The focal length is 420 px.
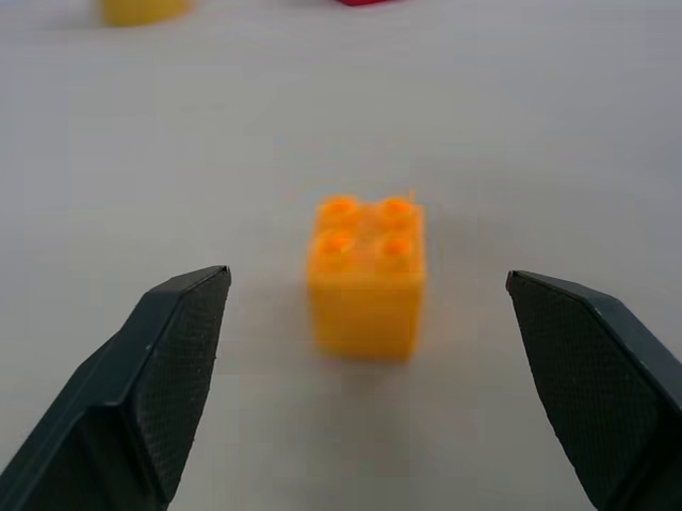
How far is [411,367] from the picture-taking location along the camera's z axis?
12.5cm

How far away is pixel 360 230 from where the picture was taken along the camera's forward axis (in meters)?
0.127

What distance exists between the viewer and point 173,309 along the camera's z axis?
0.070 m

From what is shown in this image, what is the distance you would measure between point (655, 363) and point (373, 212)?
84 mm

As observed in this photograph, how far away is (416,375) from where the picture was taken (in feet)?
0.394

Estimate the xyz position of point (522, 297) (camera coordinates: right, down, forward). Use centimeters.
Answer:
(4.1, 0.9, 9.5)

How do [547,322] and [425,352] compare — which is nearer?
[547,322]

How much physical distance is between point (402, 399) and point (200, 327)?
6.0 cm

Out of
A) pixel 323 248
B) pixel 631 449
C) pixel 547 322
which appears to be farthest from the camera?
pixel 323 248

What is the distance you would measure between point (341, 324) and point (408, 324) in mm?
19

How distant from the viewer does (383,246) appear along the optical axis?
11.7cm

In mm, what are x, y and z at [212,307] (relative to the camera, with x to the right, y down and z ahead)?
(-27, 10, 88)

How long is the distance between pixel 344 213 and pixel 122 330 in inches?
3.04

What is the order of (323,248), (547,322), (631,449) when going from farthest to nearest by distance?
1. (323,248)
2. (547,322)
3. (631,449)

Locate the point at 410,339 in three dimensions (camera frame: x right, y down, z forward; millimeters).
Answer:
(20, 24, 122)

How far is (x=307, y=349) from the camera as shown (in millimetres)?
129

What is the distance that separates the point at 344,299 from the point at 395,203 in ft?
0.114

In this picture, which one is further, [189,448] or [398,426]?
[398,426]

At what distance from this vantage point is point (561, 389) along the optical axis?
0.078 meters

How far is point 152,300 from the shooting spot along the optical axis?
7.3cm

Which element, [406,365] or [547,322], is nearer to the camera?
[547,322]

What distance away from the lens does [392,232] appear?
0.123m
